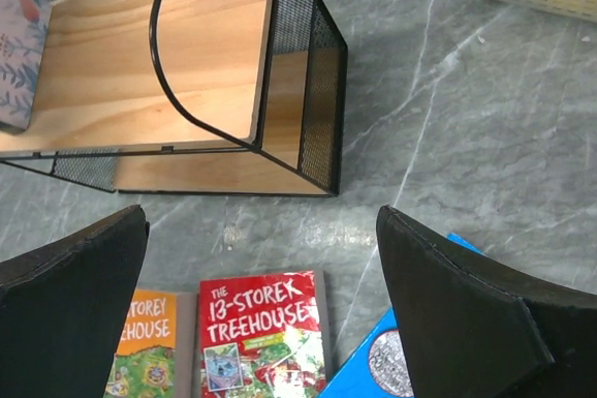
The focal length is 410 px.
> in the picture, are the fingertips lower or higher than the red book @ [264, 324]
The fingertips are higher in the picture.
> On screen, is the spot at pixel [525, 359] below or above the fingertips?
In the photo, the spot at pixel [525, 359] is below the fingertips.
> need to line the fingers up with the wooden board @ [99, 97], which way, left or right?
Confirmed: left.
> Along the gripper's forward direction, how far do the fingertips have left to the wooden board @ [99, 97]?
Still 0.165 metres.
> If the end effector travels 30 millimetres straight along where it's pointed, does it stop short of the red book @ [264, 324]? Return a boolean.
true
